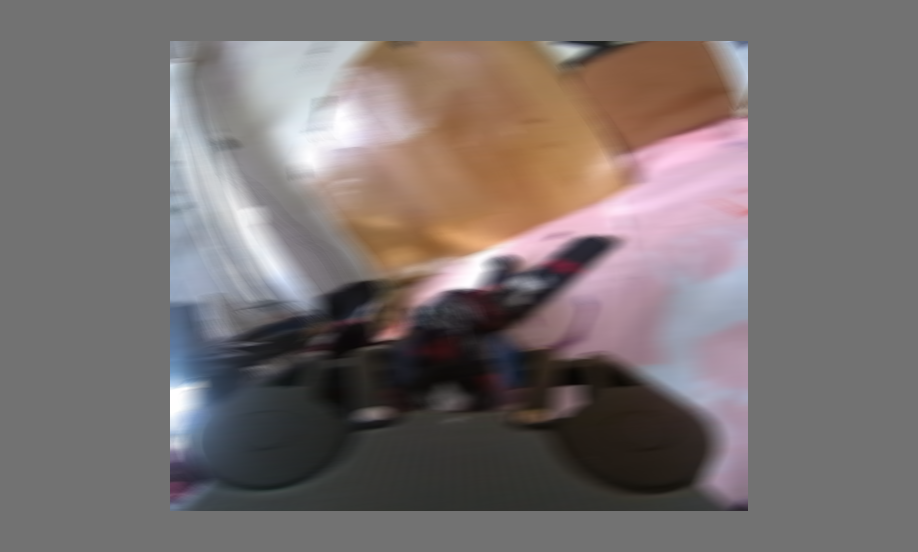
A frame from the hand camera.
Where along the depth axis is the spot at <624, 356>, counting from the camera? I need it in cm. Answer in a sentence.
The scene depth at the spot at <624, 356> is 15.0 cm.
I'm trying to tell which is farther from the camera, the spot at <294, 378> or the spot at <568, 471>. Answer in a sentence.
Ranking the spot at <294, 378> and the spot at <568, 471> by depth, the farther comes out as the spot at <294, 378>.
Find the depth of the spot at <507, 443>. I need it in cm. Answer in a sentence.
In this image, the depth of the spot at <507, 443> is roughly 4.5 cm.
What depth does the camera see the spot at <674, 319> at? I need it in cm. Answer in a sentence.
The distance from the camera to the spot at <674, 319> is 13.7 cm.
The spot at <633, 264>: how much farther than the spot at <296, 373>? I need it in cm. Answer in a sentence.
The depth gap between the spot at <296, 373> and the farther spot at <633, 264> is 14.1 cm.
